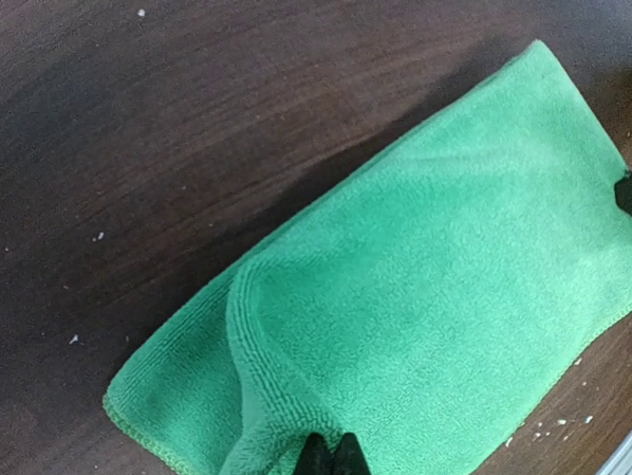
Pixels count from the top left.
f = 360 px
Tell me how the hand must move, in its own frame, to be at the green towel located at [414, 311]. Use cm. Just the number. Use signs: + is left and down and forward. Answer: [-3.4, -1.1, 5.8]
